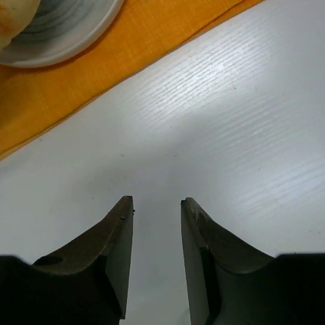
**What is the depth gap between the gripper fingertips and the grey-ringed plate seen at (x=77, y=14), along the approach direction only?
Options: 0.041 m | 0.065 m | 0.104 m | 0.167 m**
0.167 m

**How far must the arm move sideways so the gripper is aligned with the grey-ringed plate seen at (x=77, y=14)?
Options: left: 0.064 m | right: 0.064 m**
left: 0.064 m

